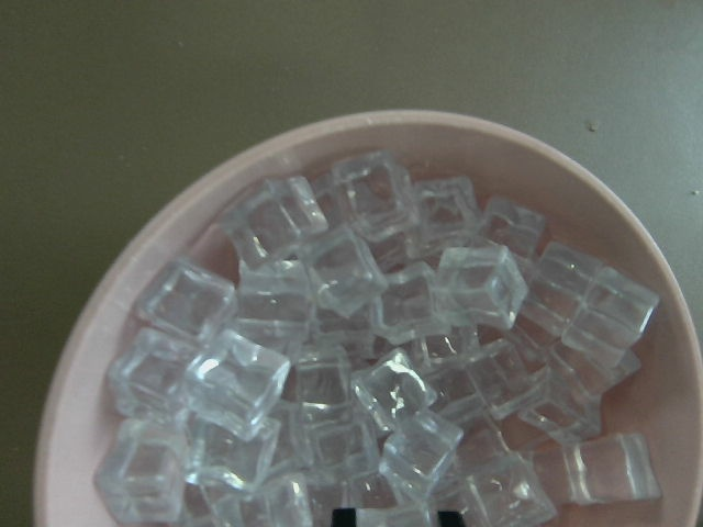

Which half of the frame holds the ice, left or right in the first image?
left
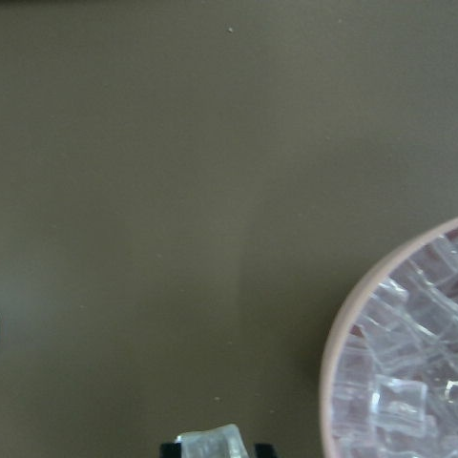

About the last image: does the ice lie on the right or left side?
right
